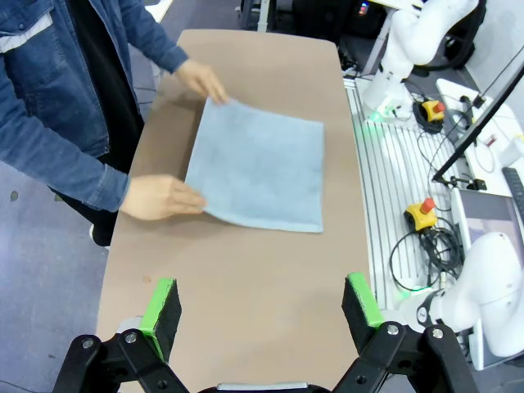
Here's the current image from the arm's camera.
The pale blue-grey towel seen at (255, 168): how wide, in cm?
33.1 cm

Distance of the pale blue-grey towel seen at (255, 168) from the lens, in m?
0.737 m

